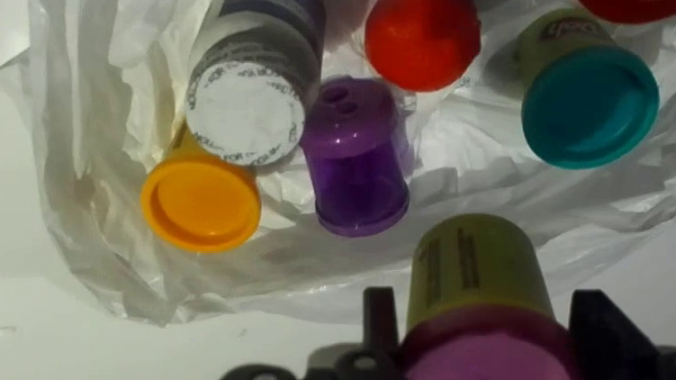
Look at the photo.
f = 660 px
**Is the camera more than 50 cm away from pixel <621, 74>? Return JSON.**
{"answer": false}

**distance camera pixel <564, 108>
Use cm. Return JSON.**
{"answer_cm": 25.2}

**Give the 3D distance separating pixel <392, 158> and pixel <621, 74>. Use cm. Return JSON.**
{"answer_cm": 10.1}

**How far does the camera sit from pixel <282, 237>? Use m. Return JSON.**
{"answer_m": 0.353}

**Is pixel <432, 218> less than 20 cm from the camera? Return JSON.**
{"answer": false}

